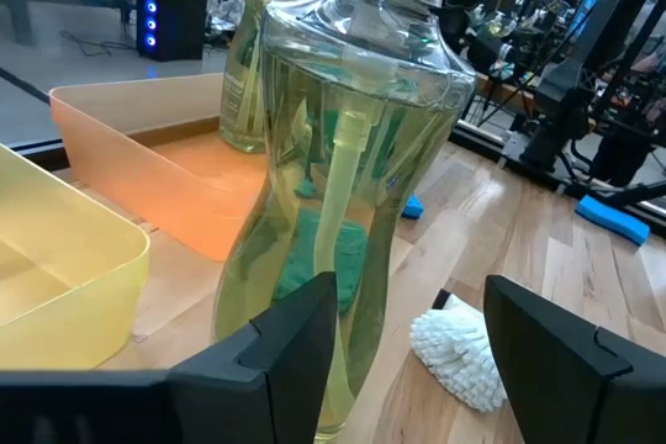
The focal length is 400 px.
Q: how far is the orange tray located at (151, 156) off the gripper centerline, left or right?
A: Left 172mm
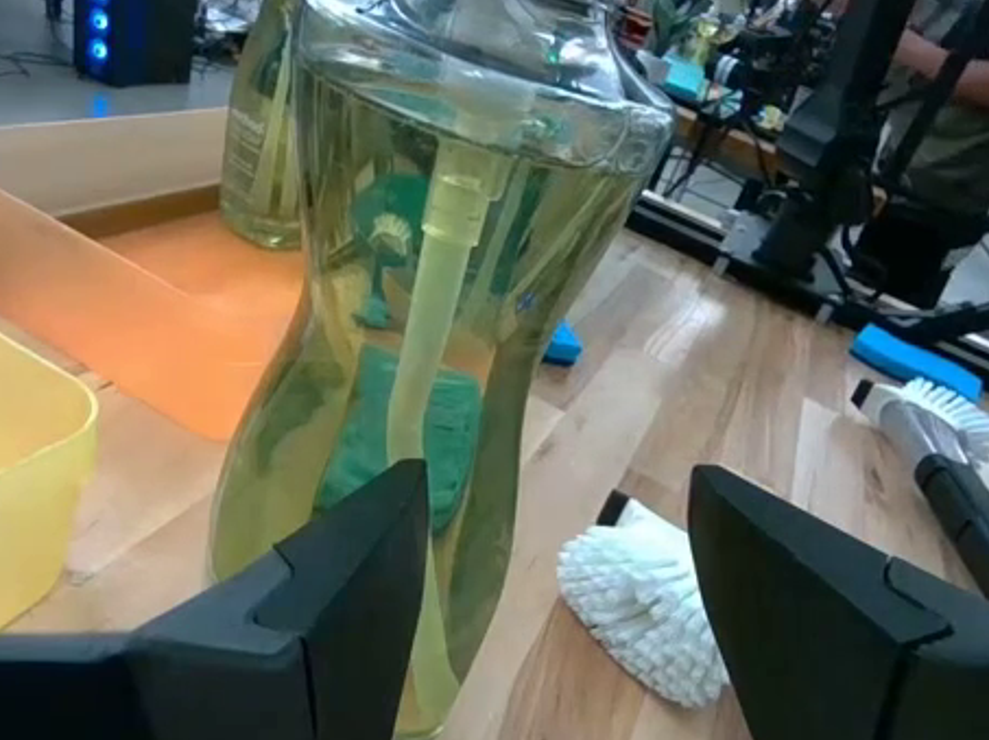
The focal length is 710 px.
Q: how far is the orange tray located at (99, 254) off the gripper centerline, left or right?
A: Left 172mm
